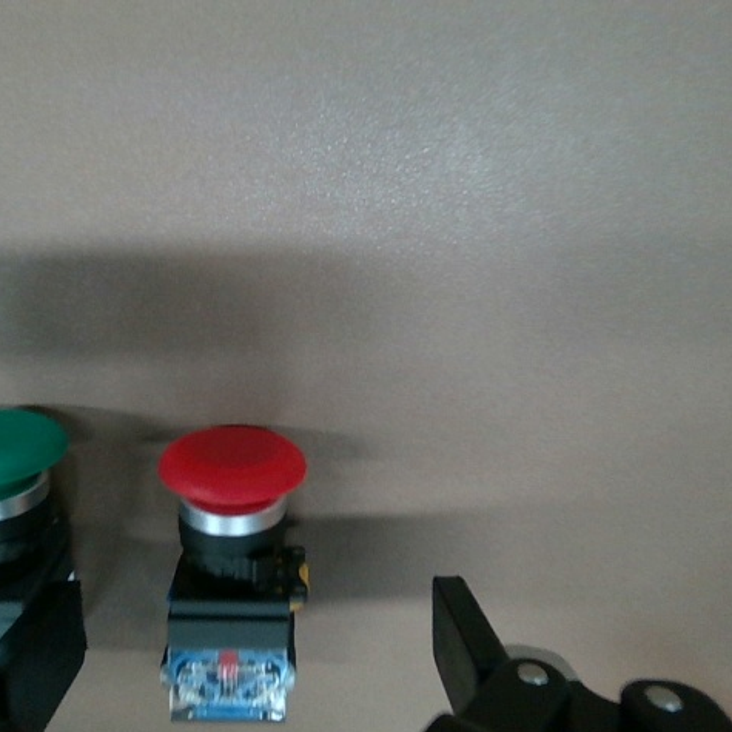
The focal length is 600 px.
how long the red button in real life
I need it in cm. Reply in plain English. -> Probably 4 centimeters.
